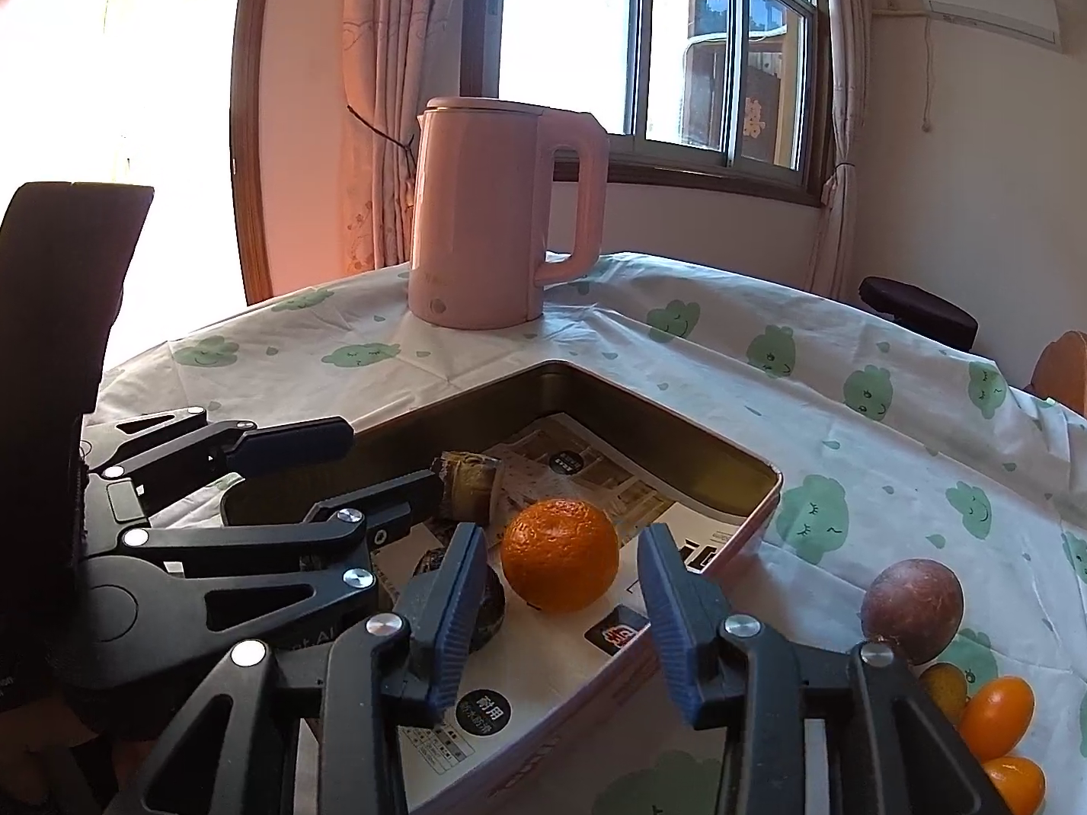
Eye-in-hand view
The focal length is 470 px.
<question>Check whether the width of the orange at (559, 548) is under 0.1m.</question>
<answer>Yes</answer>
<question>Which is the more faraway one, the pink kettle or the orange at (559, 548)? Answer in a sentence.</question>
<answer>Between the pink kettle and the orange at (559, 548), the one lying at greater depth is the pink kettle.</answer>
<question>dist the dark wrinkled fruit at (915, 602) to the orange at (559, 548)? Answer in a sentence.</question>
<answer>As the crow flies, the dark wrinkled fruit at (915, 602) to the orange at (559, 548) is 0.14m.</answer>
